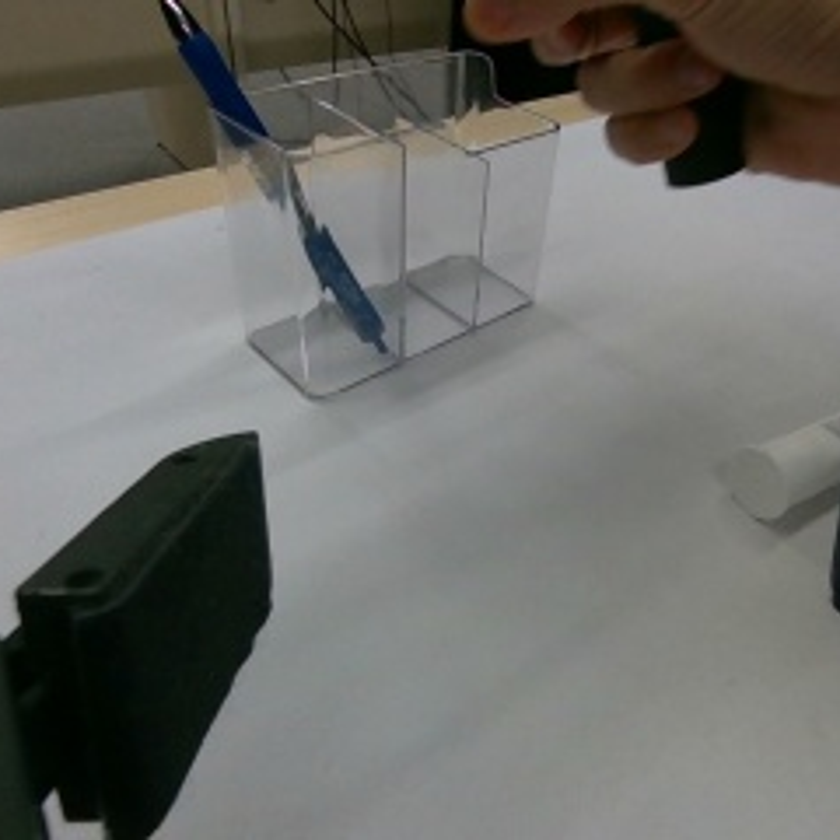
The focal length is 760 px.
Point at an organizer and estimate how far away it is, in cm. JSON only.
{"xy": [397, 169], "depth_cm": 26.3}
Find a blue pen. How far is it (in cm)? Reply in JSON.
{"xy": [197, 47], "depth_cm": 25.0}
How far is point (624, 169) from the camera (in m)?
0.503
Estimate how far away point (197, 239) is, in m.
0.392
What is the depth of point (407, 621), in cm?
22.8
